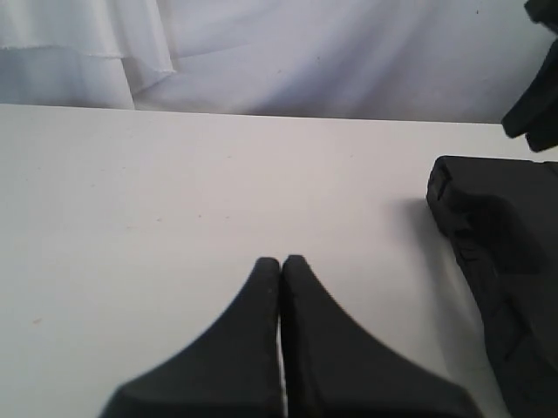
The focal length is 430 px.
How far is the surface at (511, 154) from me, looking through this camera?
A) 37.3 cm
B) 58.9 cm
B
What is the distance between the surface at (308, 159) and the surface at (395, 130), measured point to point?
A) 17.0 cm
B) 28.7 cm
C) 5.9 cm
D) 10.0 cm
A
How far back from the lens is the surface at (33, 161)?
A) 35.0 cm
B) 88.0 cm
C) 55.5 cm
C
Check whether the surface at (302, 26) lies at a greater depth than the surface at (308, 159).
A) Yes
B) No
A
